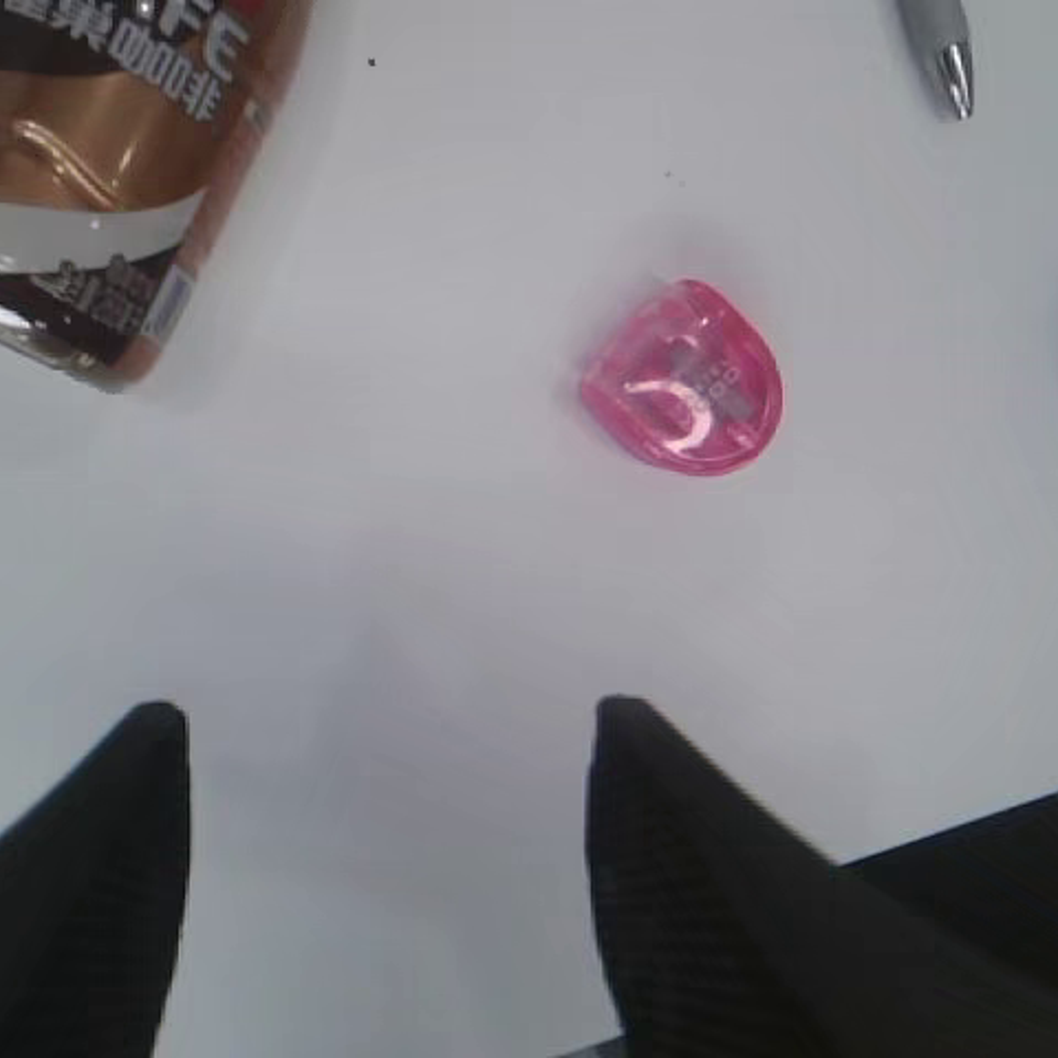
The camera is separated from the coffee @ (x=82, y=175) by 17.9 centimeters.
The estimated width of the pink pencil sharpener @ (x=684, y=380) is 4.2 centimeters.
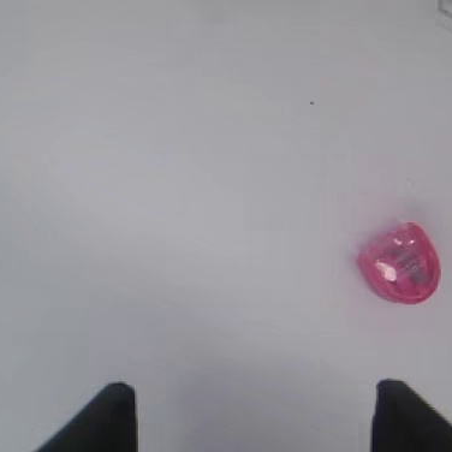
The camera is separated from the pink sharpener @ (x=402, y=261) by 31.2 centimeters.
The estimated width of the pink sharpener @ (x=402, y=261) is 3.9 centimeters.
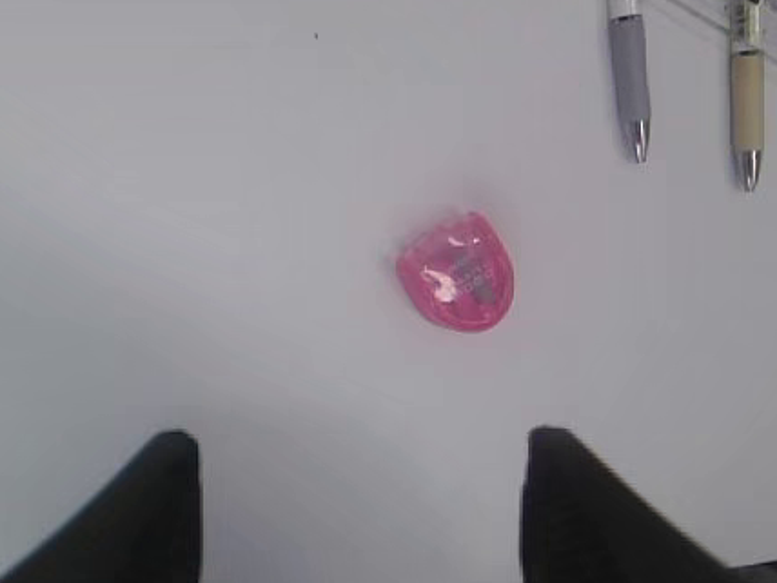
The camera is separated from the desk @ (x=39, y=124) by 29.3 centimeters.
